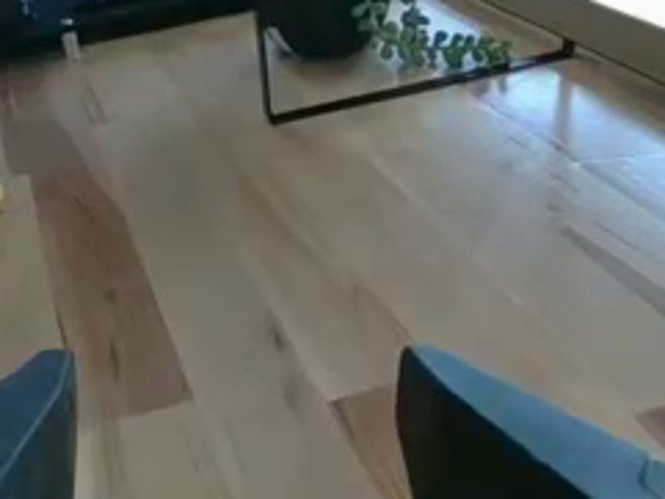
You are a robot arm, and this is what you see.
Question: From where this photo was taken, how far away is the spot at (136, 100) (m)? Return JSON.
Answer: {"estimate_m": 0.583}

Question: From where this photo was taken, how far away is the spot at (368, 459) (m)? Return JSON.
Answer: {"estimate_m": 0.304}

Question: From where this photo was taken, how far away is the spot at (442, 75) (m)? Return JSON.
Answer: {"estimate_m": 0.583}

